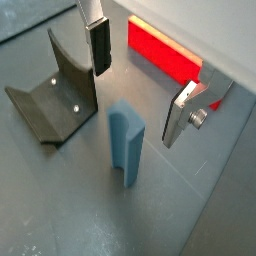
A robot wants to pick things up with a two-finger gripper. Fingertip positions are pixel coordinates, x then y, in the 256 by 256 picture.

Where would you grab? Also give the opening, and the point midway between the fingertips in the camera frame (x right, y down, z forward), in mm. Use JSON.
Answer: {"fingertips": [[105, 159], [145, 118]], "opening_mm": 65, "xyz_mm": [2, 8, 185]}

